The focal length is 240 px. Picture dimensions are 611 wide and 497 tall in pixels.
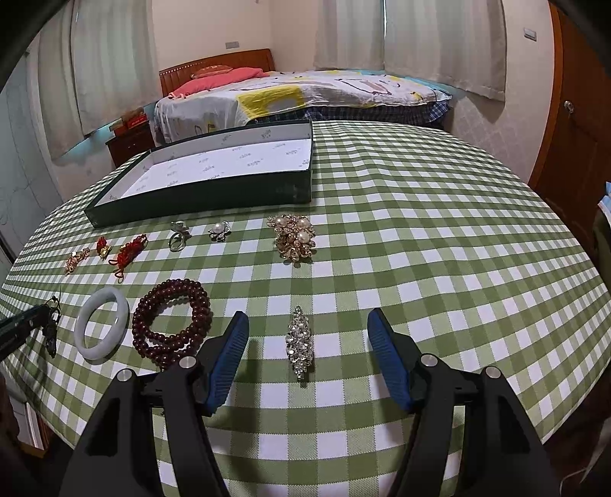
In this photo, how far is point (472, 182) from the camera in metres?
0.253

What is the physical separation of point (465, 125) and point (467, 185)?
4.866 ft

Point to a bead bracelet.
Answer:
(172, 317)

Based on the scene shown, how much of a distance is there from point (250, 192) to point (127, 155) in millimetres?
2250

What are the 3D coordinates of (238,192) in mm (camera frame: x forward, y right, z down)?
(212, -67, -61)

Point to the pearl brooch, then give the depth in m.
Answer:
(295, 237), 0.175 m

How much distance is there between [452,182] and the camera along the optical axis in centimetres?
25.0

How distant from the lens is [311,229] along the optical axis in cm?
19.1

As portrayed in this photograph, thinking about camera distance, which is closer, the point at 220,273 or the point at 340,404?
the point at 340,404

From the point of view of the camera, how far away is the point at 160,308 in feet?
0.480

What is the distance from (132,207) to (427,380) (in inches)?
12.20

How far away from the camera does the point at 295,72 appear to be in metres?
1.998

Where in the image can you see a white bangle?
(101, 321)

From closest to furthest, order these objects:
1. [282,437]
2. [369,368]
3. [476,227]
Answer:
[282,437], [369,368], [476,227]

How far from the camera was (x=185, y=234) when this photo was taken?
20.3 centimetres

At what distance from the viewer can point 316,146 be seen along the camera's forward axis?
33.9cm

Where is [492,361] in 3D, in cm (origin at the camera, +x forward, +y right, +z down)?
(10.1, 11.4, 6.5)

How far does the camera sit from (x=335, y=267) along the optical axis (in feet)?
0.545

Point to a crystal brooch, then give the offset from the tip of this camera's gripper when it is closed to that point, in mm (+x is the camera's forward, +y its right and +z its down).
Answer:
[301,342], offset (-8, -5, 10)

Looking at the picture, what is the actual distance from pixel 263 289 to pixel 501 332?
16.9 centimetres

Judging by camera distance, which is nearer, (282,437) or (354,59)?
(282,437)
